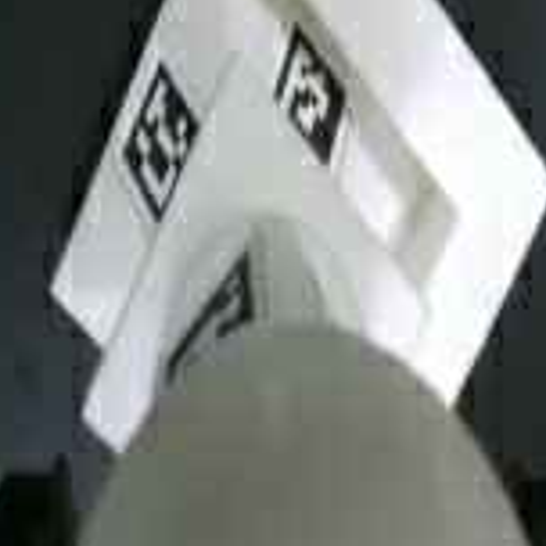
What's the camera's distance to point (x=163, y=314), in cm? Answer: 12.1 centimeters
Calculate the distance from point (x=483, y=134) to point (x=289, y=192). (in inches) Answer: 2.6 inches
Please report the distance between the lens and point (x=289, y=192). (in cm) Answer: 11.9 centimeters
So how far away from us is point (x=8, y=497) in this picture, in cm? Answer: 8.6 centimeters
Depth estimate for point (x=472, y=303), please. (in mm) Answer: 166 millimeters
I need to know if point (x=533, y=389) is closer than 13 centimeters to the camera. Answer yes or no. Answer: no
